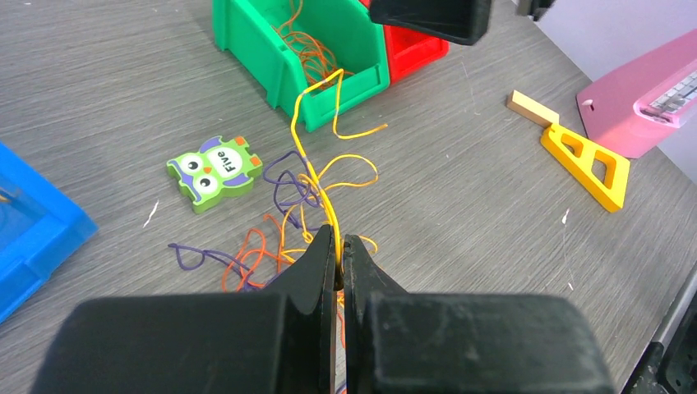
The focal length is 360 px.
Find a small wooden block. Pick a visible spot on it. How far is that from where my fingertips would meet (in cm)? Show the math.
Where the fingertips would meet: pixel (340, 242), depth ≈ 14.9 cm
Small wooden block: pixel (519, 103), depth ≈ 48.1 cm
Forward = object depth - fingertip depth = 48.1 - 14.9 = 33.2 cm
Right of the fingertips ≈ 23.6 cm
Down from the fingertips ≈ -14.8 cm
Distance = sqrt(forward^2 + right^2 + down^2) = sqrt(33.2^2 + 23.6^2 + (-14.8)^2) = 43.3 cm
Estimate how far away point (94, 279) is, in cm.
25.6
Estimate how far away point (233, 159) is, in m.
0.311
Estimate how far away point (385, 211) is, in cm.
35.6
